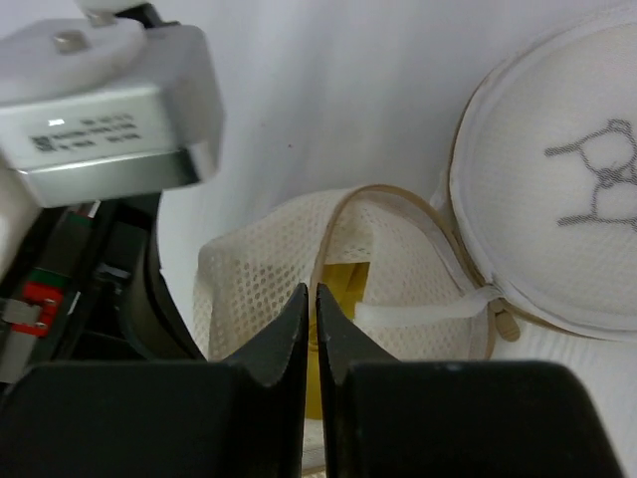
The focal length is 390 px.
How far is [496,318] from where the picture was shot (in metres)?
0.213

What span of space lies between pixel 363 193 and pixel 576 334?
131mm

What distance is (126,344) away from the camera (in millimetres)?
134

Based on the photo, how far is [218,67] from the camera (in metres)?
0.299

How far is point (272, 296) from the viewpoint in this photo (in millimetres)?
205

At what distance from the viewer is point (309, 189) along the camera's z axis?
26.3cm

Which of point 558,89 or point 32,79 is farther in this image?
point 558,89

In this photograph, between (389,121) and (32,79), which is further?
(389,121)

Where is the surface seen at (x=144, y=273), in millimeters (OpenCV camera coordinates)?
(-61, 12, 137)

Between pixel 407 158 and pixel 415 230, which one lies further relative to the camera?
pixel 407 158

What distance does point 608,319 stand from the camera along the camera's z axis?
0.191m

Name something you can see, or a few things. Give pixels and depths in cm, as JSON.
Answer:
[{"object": "black bra drawing", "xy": [606, 179], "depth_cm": 19.3}]

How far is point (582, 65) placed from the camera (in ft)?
0.651

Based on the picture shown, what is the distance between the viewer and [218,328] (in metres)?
0.206

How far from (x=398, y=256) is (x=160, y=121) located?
0.141m

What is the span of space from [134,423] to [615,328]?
22.9cm

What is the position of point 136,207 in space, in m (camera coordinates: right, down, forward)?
(-0.059, -0.011, 0.127)

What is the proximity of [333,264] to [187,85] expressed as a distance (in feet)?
0.479
